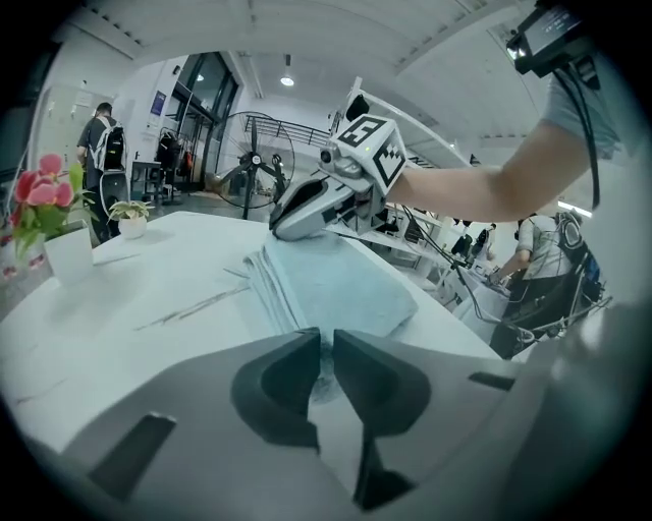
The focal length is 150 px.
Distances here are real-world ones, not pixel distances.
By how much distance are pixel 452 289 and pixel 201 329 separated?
207.0 cm

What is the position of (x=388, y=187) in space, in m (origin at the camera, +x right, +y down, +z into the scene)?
(0.079, -0.087, 0.175)

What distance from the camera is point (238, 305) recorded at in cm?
15.8

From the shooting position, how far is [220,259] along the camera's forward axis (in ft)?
0.762

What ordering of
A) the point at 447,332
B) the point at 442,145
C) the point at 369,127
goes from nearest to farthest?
the point at 369,127 < the point at 447,332 < the point at 442,145

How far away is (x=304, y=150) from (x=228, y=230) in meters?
7.260

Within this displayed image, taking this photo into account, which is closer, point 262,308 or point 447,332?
point 262,308

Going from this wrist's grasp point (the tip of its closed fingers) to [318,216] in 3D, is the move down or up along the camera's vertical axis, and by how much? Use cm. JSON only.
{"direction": "up", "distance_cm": 10.1}

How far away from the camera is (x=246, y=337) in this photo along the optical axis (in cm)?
12.5

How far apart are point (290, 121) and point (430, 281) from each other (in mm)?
7631

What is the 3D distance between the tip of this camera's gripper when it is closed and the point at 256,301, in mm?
111

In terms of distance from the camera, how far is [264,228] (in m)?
0.466

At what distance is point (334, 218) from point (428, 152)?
7.356ft

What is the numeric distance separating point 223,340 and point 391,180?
0.250 m

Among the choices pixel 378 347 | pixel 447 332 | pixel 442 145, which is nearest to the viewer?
pixel 378 347

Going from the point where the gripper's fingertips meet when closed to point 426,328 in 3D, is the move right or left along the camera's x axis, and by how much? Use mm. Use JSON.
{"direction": "right", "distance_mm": 150}

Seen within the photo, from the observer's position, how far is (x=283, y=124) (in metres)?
5.285

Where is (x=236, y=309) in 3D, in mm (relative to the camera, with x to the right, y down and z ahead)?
(-98, 58, 152)

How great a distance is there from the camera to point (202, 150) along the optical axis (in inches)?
133.70

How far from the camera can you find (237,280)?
0.652 feet

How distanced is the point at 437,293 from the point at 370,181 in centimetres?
256.9

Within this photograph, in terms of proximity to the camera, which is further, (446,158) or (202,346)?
(446,158)

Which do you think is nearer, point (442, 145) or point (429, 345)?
point (429, 345)

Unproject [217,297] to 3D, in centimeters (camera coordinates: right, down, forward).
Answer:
(-12.8, 4.8, 15.8)

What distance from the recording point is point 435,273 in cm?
233.2

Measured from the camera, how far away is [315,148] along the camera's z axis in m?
5.981

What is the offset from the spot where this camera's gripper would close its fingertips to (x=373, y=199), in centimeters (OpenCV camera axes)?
(5.2, -12.5, 7.1)
